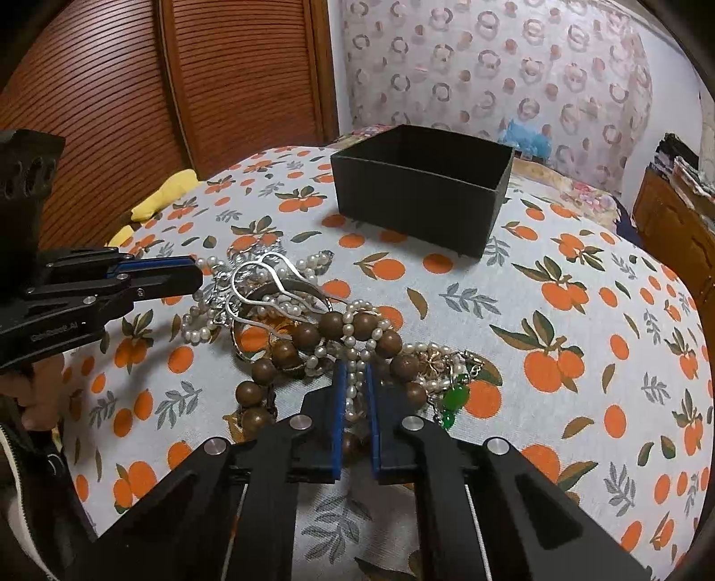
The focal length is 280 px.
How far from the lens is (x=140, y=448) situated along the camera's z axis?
10.7 centimetres

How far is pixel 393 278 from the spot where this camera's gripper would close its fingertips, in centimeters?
7.6

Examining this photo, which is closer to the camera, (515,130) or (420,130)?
(420,130)

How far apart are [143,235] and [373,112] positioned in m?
2.18

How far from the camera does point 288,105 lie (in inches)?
37.68

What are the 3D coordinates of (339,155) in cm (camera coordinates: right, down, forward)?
(-1.3, -11.8, 20.0)

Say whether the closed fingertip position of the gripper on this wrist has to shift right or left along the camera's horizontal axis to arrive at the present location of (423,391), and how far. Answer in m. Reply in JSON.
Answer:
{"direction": "right", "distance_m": 0.028}

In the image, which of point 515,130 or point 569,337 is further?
point 515,130

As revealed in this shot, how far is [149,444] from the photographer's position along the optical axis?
11.0cm

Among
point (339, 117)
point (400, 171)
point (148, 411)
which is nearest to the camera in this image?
point (148, 411)

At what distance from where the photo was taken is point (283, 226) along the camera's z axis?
0.23 meters

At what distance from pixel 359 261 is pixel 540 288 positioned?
13.3 centimetres

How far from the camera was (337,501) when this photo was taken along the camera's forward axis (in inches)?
3.79

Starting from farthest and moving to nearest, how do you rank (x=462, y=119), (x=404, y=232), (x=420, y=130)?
(x=462, y=119) > (x=420, y=130) > (x=404, y=232)

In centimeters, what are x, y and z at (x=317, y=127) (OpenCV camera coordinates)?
(-19.3, -87.3, 117.2)

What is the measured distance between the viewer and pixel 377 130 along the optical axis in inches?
48.83

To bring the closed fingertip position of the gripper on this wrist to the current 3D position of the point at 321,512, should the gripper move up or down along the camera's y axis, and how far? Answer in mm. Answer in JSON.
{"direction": "down", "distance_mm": 55}

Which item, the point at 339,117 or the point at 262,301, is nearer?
the point at 262,301

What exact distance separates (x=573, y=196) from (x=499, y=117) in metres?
1.01

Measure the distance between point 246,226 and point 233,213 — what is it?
1.63 inches

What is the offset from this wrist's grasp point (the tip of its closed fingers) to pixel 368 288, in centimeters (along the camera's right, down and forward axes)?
(0.7, -4.5, 4.7)

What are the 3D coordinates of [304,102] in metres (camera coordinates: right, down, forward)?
(-0.242, -0.926, 1.022)

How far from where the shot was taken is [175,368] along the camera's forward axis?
0.475ft

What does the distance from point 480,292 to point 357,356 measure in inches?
3.86

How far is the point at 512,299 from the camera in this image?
160mm

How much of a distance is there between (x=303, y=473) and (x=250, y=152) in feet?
3.72

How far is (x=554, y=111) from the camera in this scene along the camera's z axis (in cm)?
114.5
